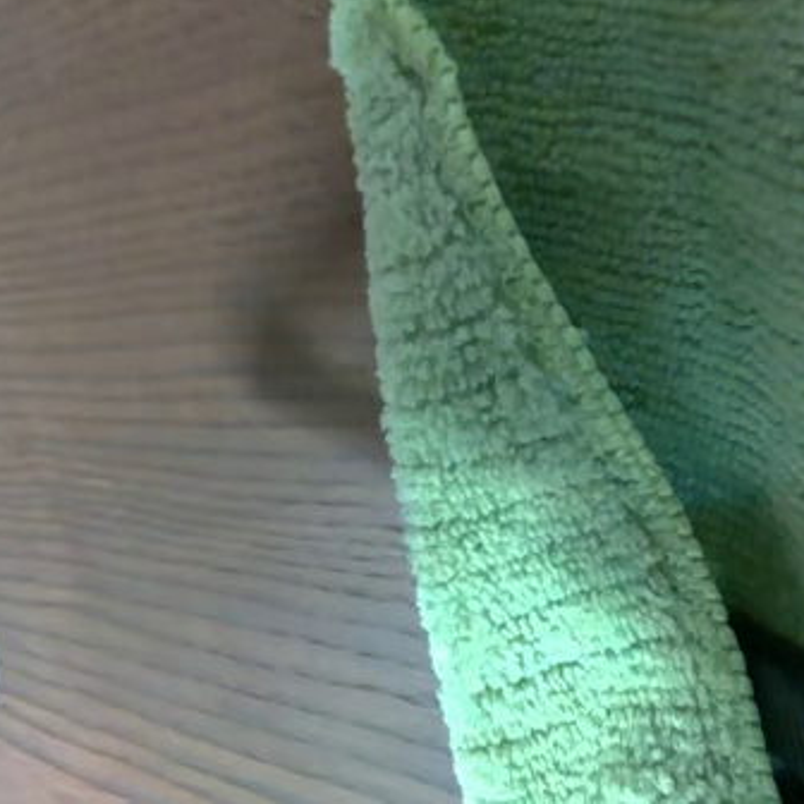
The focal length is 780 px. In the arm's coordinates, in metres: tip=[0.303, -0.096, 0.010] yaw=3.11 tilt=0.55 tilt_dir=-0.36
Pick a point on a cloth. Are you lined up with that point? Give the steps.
Cloth: at (728, 154)
Going straight down, the gripper lands at: (420, 558)
Gap right in the image ≈ 0.034 m
Gap up in the image ≈ 0.059 m
Image right, in the arm's axes = (cos(yaw), sin(yaw)) = (cos(3.11), sin(3.11)) = (-1.000, 0.032)
Image up, in the arm's axes = (-sin(yaw), cos(yaw)) = (-0.032, -1.000)
Move = gap right * image right + gap up * image up = 0.034 * (-1.000, 0.032) + 0.059 * (-0.032, -1.000) = (-0.036, -0.058) m
Goal = tip + move = (0.303, -0.096) + (-0.036, -0.058) = (0.267, -0.154) m
Length of the move = sqrt((-0.036)^2 + (-0.058)^2) = 0.068 m
Lined up (within 0.02 m)? 0.068 >= 0.02, so no
